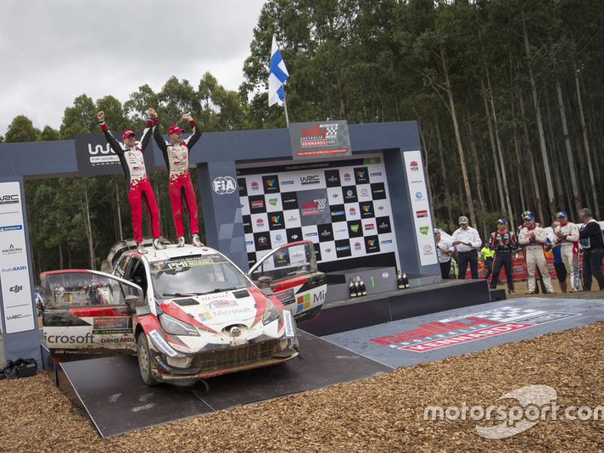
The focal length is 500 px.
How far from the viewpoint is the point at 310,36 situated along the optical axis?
31.3 meters

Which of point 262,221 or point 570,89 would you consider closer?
point 262,221

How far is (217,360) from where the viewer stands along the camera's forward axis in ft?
17.5

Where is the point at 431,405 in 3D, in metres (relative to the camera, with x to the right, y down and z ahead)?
(1.08, 1.50, 4.21)

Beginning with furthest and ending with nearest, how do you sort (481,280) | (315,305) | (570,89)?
1. (570,89)
2. (481,280)
3. (315,305)

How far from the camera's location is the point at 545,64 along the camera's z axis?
89.0ft

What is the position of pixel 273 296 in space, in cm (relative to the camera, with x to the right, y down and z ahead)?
(-38, 93, 662)

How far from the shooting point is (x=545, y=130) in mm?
41224

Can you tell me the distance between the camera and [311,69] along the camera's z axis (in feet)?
94.2

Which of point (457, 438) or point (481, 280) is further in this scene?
point (481, 280)

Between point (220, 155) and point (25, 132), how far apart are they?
114 feet

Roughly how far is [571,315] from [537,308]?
106 centimetres

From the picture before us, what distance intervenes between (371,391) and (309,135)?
790 cm

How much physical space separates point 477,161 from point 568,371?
28361 millimetres

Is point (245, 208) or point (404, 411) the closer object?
point (404, 411)

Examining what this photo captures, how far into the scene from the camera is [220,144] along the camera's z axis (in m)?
11.2

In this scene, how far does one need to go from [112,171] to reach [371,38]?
78.5 feet

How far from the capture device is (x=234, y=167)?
11.3m

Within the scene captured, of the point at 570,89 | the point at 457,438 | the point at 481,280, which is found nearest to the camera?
the point at 457,438

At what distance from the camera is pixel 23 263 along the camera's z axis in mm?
9056

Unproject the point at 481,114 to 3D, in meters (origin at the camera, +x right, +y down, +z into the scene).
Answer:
(12.84, -8.06, 36.05)

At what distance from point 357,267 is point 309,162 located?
120 inches

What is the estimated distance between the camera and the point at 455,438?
3.49 metres
